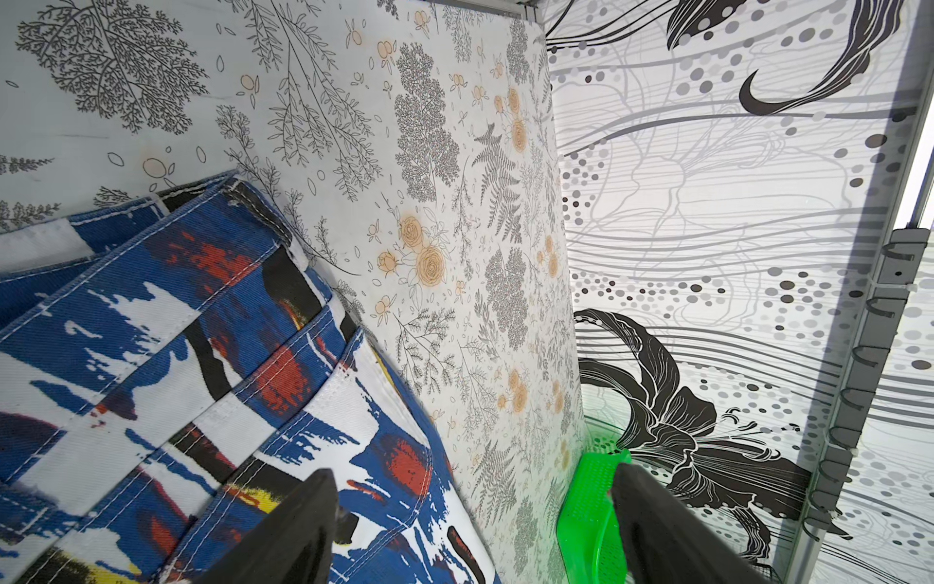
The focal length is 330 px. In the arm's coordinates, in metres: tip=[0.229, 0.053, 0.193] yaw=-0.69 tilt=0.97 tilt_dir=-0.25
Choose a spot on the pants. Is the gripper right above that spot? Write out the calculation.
Pants: at (202, 355)
Where the gripper would land: (255, 368)
Error right in the picture ≈ -0.023 m
Error up in the picture ≈ 0.012 m
Picture right, in the arm's axes = (cos(yaw), sin(yaw)) = (cos(-0.69), sin(-0.69)) = (0.771, -0.637)
Picture up, in the arm's axes = (-sin(yaw), cos(yaw)) = (0.637, 0.771)
Move = error right · picture right + error up · picture up = -0.023 · (0.771, -0.637) + 0.012 · (0.637, 0.771) = (-0.010, 0.024) m
Goal = tip + move = (0.229, 0.053) + (-0.010, 0.024) = (0.219, 0.077) m
Length of the move = √((-0.010)² + 0.024²) = 0.026 m
Lined up (within 0.02 m)? 0.026 ≥ 0.02, so no
